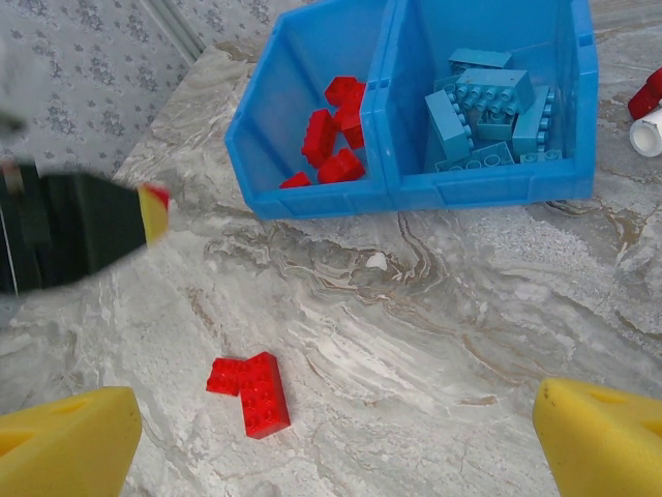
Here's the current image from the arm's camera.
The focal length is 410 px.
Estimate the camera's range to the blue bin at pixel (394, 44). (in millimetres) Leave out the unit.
353

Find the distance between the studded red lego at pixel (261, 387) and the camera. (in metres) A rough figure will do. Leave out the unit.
0.34

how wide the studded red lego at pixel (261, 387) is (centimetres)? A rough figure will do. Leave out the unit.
4

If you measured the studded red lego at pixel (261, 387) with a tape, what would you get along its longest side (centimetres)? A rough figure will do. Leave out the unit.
6

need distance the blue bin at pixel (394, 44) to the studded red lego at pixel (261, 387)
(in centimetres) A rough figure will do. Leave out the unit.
32

